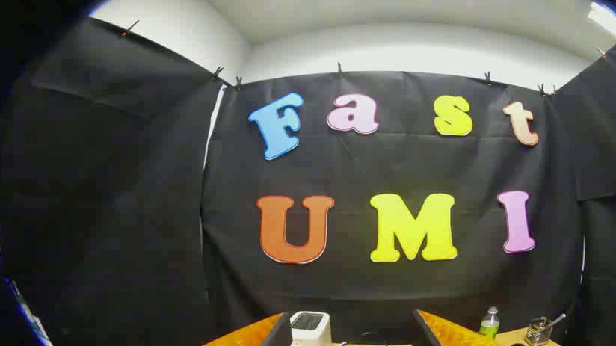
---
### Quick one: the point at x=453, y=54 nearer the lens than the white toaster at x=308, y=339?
no

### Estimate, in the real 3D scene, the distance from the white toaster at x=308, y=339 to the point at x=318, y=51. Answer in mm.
1665 mm

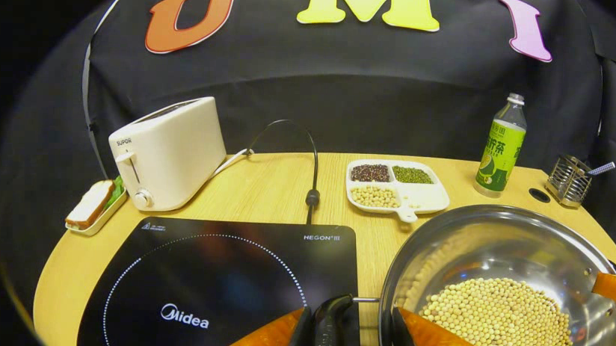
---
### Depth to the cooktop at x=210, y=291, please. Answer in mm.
172 mm

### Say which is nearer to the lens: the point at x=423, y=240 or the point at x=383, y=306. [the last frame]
the point at x=383, y=306

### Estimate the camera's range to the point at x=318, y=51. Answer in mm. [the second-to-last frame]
1383 mm

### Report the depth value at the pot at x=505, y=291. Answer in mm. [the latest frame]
148 mm

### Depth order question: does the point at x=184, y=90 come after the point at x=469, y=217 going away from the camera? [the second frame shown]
yes

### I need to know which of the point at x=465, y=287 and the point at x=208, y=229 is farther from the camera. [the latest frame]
the point at x=208, y=229

